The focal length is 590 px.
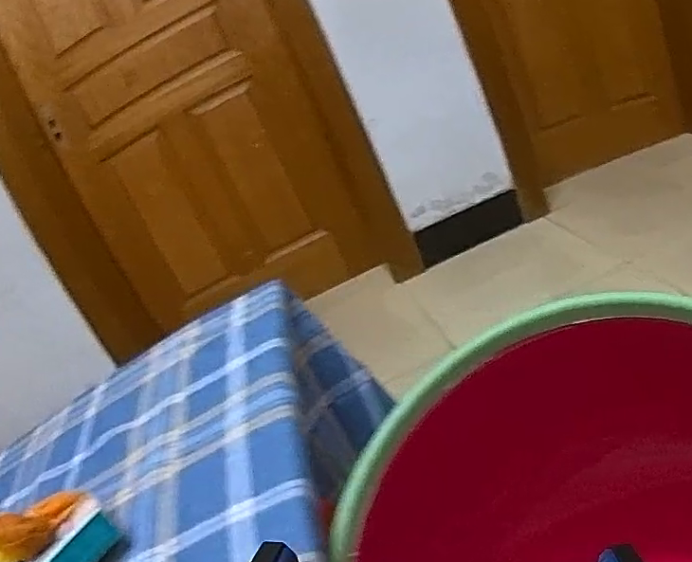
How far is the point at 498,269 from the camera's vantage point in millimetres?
1606

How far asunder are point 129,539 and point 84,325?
1521 mm

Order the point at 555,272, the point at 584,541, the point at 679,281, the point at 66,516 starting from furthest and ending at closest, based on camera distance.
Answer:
1. the point at 555,272
2. the point at 679,281
3. the point at 584,541
4. the point at 66,516

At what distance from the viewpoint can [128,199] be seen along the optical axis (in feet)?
5.87

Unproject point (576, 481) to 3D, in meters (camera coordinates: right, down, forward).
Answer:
(0.144, 0.124, 0.331)

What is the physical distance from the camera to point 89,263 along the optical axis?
171.2 cm

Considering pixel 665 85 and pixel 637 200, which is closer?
pixel 637 200

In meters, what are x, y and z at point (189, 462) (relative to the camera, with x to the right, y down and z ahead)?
(-0.093, 0.100, 0.317)

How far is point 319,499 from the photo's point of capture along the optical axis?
259mm

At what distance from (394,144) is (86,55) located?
3.311ft

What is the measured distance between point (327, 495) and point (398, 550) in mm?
48

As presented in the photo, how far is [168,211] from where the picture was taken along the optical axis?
1.83 meters

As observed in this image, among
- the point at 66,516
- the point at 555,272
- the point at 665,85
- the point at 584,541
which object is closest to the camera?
the point at 66,516

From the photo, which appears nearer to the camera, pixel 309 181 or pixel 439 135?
pixel 439 135

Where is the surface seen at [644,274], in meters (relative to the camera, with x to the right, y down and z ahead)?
(0.707, -0.038, 1.282)

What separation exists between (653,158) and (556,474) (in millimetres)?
1902

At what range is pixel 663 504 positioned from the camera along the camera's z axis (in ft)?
1.06

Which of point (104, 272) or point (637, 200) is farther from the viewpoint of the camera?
point (104, 272)

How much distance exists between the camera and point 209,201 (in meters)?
1.83

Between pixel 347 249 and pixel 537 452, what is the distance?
162.9 cm

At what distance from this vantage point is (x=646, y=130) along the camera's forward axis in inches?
77.43

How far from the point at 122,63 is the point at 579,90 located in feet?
4.93

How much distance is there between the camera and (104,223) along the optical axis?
5.900 feet
